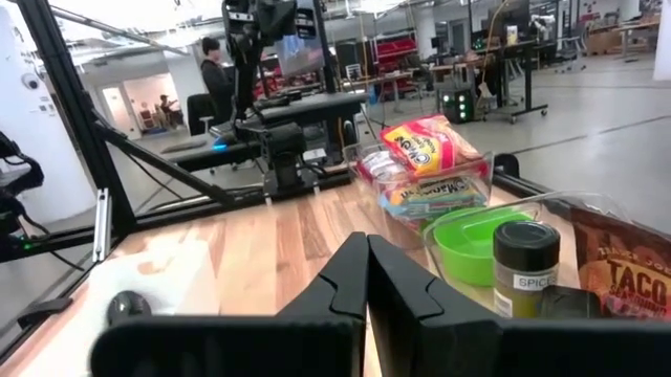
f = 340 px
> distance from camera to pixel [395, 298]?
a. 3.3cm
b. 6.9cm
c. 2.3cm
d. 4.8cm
b
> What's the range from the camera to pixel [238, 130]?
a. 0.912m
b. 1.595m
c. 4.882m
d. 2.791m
a
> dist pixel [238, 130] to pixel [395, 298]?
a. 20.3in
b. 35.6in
b
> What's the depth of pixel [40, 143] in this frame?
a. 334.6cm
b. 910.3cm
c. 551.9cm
a
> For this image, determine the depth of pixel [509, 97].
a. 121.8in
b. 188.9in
b
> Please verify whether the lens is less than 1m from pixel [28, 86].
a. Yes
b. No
b
